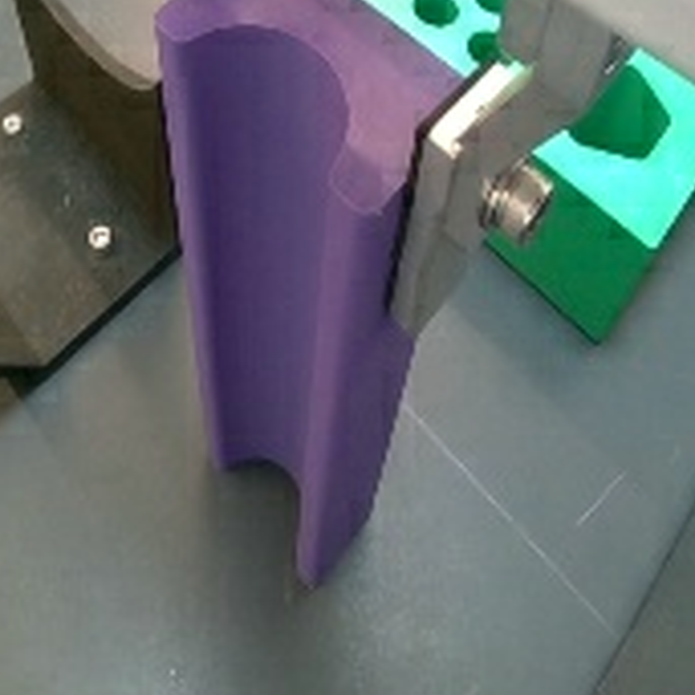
What is the Euclidean distance between point 493,290 and point 375,680?
A) 7.5 cm
B) 4.0 cm
C) 2.1 cm
D) 14.2 cm
D
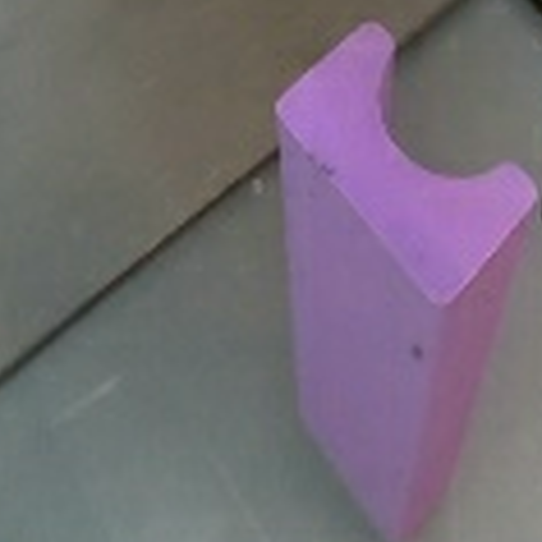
What is the Euclidean distance between point 121,342 and point 365,43?
A) 25.8 cm
B) 18.1 cm
B
